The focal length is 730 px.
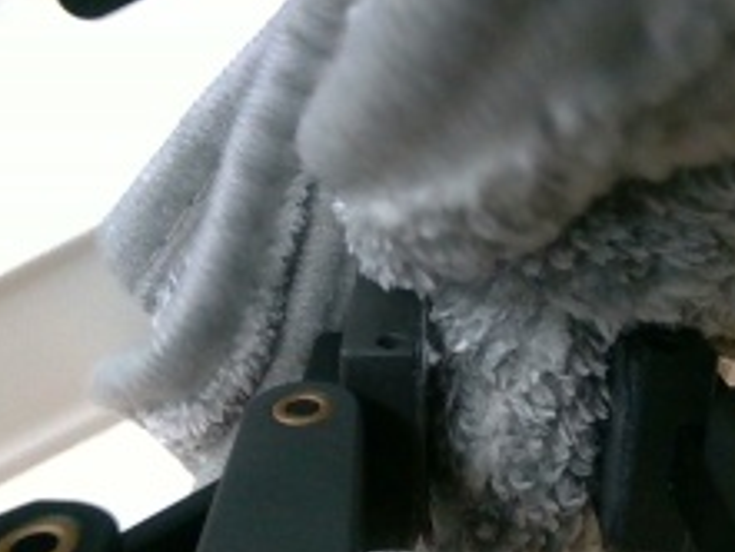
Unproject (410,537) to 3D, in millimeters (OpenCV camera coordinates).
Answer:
(5, 29, 80)

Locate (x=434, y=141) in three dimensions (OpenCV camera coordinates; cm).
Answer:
(0.6, -1.3, 6.9)

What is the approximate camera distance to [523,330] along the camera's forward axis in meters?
0.076

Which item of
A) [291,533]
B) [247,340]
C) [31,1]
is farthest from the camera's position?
[31,1]

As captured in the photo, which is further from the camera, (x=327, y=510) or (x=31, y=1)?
(x=31, y=1)

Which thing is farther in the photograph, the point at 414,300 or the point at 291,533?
the point at 414,300

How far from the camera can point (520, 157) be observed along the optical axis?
6.4cm

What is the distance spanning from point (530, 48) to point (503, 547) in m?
0.054

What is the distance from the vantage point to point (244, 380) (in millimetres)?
104

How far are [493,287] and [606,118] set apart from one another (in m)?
0.023

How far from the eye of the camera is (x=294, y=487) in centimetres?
6.2

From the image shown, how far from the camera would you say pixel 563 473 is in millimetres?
78

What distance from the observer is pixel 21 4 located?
0.288 m

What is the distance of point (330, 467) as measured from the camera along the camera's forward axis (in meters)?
0.064

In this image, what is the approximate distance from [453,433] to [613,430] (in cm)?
1.8

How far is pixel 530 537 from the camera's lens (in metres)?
0.080

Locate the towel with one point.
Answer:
(720, 68)

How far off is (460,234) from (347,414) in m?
0.021
